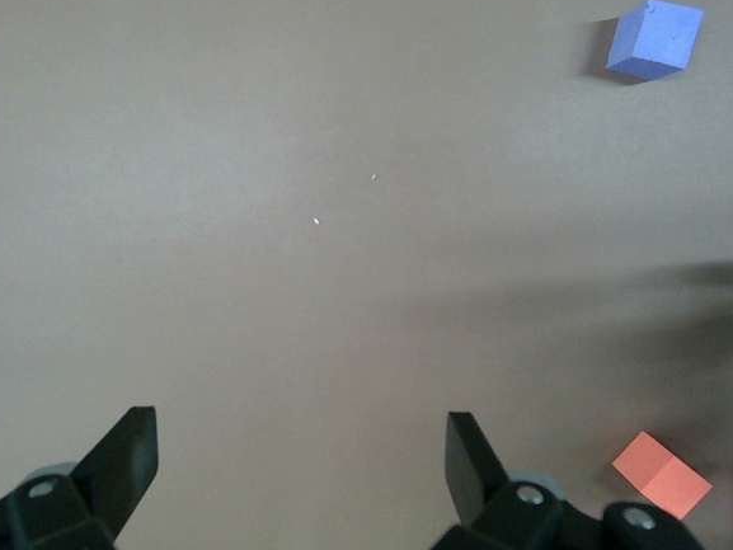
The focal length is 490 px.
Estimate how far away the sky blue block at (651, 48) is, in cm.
50.8
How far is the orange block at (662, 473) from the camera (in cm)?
57.8
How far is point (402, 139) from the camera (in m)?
0.60
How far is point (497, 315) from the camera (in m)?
0.62
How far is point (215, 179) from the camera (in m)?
0.61
